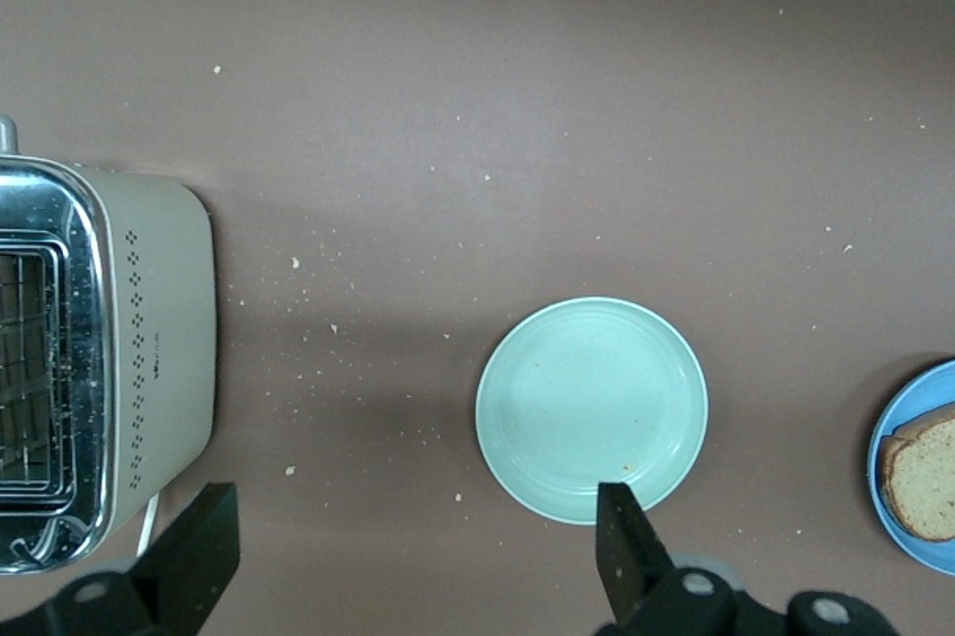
1. Are the gripper fingertips closer than 10 centimetres to the toaster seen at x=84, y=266?
No
